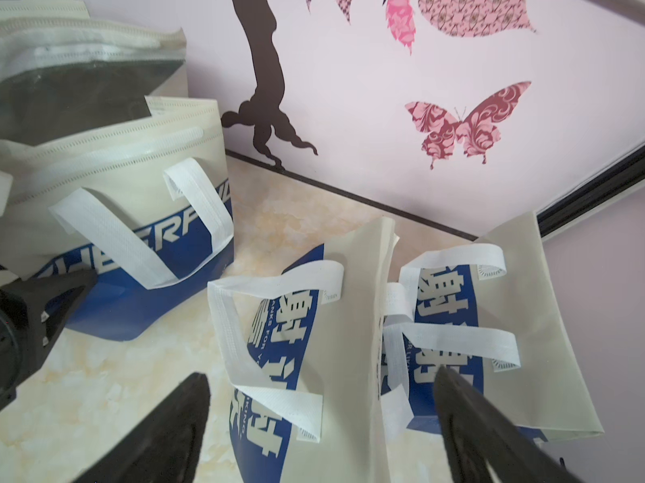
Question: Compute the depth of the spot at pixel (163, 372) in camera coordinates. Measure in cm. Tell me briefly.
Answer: Its depth is about 36.4 centimeters.

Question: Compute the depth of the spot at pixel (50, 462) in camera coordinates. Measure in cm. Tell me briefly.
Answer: Its depth is about 30.1 centimeters.

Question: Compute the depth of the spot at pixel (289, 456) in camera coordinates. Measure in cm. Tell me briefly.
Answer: Its depth is about 19.7 centimeters.

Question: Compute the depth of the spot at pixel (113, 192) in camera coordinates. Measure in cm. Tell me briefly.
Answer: Its depth is about 21.0 centimeters.

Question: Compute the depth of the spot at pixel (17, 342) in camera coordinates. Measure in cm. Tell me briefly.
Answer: Its depth is about 18.8 centimeters.

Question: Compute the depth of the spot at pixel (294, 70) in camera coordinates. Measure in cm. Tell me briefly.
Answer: Its depth is about 44.5 centimeters.

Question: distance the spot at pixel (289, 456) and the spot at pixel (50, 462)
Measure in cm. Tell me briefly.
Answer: It's about 30.2 centimeters.

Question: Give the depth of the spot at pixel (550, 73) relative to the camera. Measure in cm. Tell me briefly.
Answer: The spot at pixel (550, 73) sits about 38.4 centimeters away.

